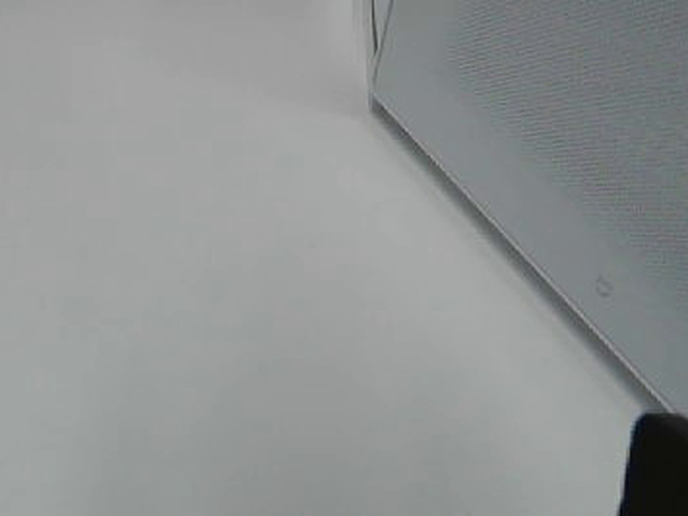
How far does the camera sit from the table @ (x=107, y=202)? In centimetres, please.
47.8 centimetres, roughly.
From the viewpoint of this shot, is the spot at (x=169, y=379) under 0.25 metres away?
No
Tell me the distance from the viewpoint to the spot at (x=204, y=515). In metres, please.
0.372 metres or so.
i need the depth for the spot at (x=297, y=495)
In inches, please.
Looks like 15.1 inches.
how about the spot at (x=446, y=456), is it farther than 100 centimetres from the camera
No
